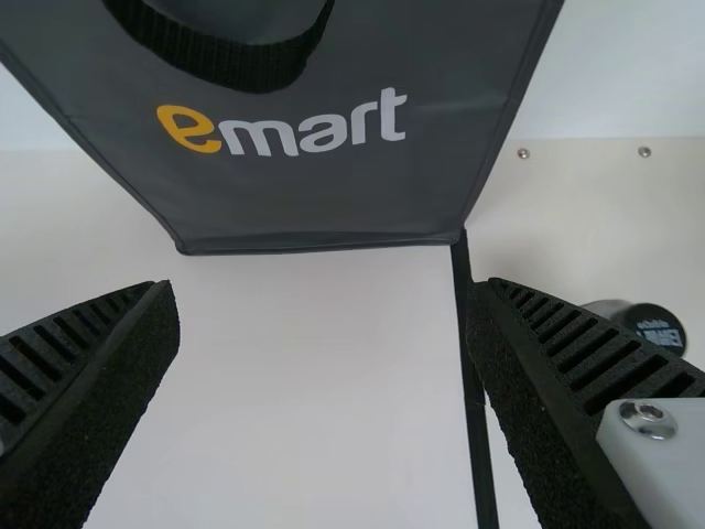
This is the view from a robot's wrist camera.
### Given 6.4 inches, is the dark bag @ x=331, y=209 nearer the camera than that?
no

### Range to the point at x=61, y=346? Tell me briefly.
3.3 inches, roughly.

### depth of the point at x=357, y=164
Answer in a sentence.
It's about 12.0 inches away.

### Can you tell me which is farther away, the point at x=354, y=141 or the point at x=307, y=319? Answer in a sentence.
That's the point at x=307, y=319.

### Depth ordering question: the point at x=425, y=90 in front of the point at x=403, y=365 relative to the camera?
yes

